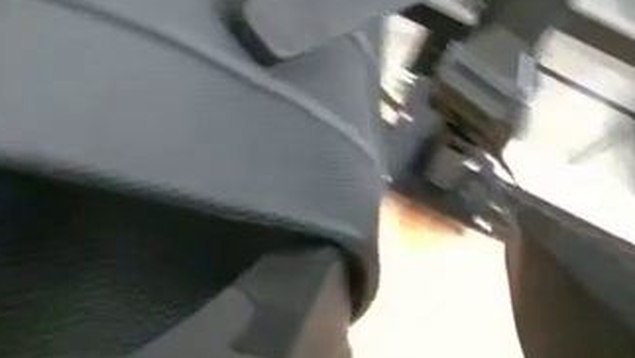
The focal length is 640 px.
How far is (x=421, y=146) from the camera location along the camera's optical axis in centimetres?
65.0

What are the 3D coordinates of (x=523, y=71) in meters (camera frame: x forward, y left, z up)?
(0.555, -0.187, 0.097)

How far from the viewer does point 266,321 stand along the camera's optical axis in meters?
0.067

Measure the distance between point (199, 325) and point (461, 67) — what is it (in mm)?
518

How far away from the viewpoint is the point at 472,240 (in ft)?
2.041

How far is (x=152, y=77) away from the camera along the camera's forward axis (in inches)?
3.49

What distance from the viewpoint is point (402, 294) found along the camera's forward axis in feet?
1.796

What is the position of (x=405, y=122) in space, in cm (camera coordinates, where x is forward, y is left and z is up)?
(66.6, -9.4, 6.0)

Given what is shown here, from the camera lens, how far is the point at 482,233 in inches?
24.94

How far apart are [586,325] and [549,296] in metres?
0.011

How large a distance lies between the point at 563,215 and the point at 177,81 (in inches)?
25.62

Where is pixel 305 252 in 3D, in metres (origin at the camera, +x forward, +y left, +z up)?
(0.086, 0.001, -0.010)

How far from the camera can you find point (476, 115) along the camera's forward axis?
0.565m

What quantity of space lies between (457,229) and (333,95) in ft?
1.776

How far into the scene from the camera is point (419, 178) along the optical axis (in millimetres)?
637

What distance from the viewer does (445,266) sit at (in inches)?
23.07
